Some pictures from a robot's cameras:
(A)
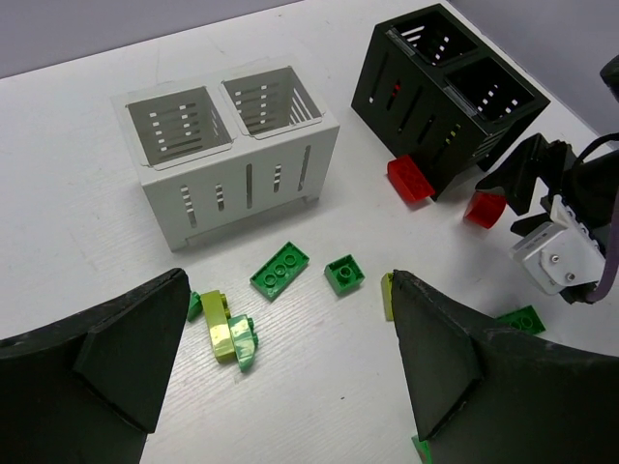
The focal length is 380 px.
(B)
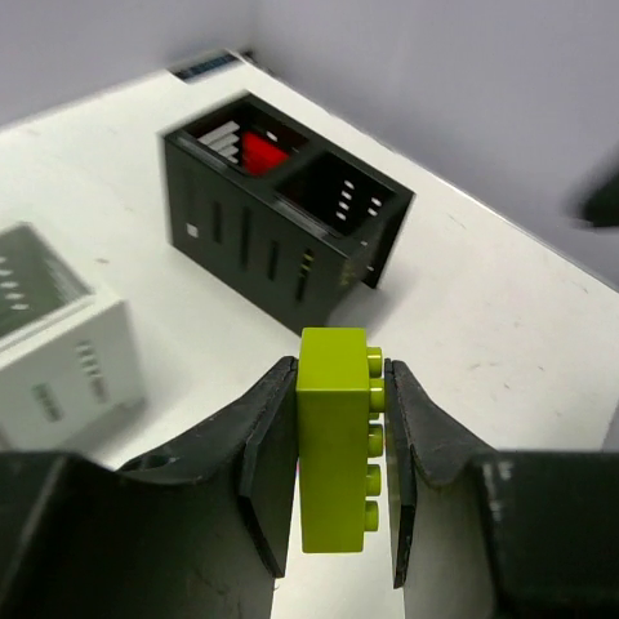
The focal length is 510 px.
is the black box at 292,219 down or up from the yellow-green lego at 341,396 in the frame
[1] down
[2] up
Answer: 2
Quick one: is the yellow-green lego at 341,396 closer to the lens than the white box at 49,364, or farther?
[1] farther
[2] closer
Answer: 2
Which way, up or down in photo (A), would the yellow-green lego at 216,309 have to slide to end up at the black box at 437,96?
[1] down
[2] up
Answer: 2
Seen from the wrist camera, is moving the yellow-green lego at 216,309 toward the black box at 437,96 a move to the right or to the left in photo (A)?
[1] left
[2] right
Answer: 2
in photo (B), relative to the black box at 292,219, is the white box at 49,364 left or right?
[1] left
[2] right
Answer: 1
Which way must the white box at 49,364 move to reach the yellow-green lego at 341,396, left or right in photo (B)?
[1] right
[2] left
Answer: 1
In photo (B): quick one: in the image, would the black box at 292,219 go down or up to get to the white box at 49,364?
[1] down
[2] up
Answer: 1
